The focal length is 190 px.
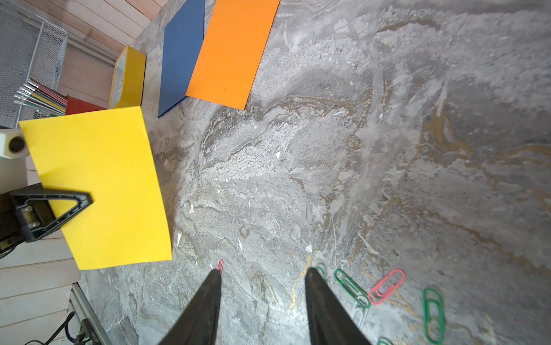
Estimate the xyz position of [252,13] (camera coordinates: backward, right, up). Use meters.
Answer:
(-0.257, -0.016, 0.194)

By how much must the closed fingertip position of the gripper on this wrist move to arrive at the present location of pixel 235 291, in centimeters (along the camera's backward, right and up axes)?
(-11.2, -3.2, -7.2)

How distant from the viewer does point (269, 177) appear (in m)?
0.202

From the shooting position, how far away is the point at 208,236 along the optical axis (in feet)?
0.813

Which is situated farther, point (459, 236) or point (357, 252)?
point (357, 252)

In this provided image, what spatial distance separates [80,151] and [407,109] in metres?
0.354

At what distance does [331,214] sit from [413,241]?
54 millimetres

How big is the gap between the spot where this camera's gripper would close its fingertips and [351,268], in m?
0.082

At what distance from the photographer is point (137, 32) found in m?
0.567

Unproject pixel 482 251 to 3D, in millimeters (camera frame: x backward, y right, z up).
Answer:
(-105, 120, -42)

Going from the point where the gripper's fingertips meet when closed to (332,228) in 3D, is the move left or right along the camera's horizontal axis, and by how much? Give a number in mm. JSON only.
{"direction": "right", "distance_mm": 54}

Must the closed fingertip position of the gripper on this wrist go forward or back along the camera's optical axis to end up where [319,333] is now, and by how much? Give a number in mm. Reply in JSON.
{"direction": "back", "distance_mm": 17}

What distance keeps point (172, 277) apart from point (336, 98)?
31.0 cm

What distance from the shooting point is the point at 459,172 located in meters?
0.115

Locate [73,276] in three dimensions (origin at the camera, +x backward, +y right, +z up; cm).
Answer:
(-61.6, -61.4, -31.9)

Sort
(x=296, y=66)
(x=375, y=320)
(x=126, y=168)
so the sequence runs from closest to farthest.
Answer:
(x=375, y=320) → (x=296, y=66) → (x=126, y=168)

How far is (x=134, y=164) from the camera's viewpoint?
25.7 centimetres

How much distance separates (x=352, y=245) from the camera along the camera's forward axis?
0.145 m

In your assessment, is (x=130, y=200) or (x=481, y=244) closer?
(x=481, y=244)

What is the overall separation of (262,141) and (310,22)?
0.403ft

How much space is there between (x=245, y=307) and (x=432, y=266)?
0.539 ft

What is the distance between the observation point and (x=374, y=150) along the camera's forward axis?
0.145m

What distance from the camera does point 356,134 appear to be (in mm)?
154

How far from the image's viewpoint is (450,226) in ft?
0.375

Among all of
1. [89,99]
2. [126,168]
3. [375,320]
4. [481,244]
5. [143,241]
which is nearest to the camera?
[481,244]

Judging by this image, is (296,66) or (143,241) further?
(143,241)

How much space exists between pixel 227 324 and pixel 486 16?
313 millimetres
